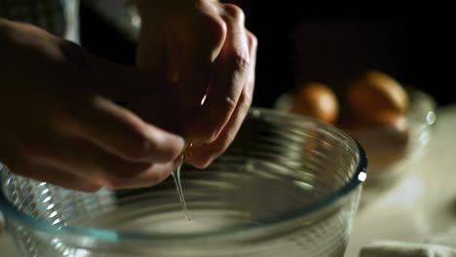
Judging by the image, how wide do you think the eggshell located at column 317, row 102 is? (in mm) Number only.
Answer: 45
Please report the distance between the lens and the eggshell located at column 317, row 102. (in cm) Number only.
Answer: 93.4
